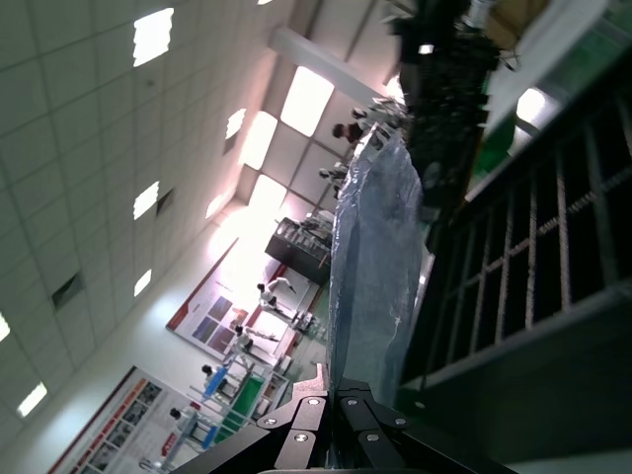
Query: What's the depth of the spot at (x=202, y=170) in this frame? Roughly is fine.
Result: 7.6 metres
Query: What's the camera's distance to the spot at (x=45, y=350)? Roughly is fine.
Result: 5.8 metres
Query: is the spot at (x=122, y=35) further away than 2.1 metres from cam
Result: yes
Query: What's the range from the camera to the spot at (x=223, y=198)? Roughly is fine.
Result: 9.6 metres
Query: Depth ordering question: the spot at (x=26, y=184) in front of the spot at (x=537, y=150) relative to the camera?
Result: no
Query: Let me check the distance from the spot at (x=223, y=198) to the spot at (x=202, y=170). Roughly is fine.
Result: 2.0 metres
